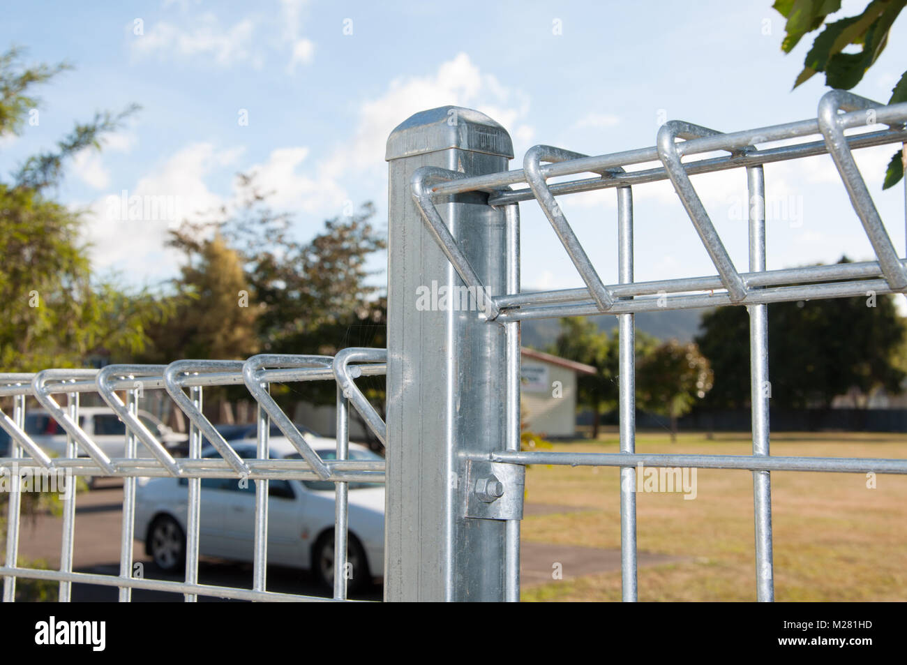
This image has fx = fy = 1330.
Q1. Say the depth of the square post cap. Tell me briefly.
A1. Close to 0.789 m.

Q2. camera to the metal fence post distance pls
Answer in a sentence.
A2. The metal fence post sits about 0.780 m away.

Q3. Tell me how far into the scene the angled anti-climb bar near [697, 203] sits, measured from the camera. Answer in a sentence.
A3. The camera is 0.730 m from the angled anti-climb bar near [697, 203].

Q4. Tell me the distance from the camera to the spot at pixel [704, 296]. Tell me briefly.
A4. Around 0.735 m.

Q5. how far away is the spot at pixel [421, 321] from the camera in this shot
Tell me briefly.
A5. About 0.789 m.

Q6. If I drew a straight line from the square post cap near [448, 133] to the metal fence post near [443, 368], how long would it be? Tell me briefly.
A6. Straight line: 0.139 m.

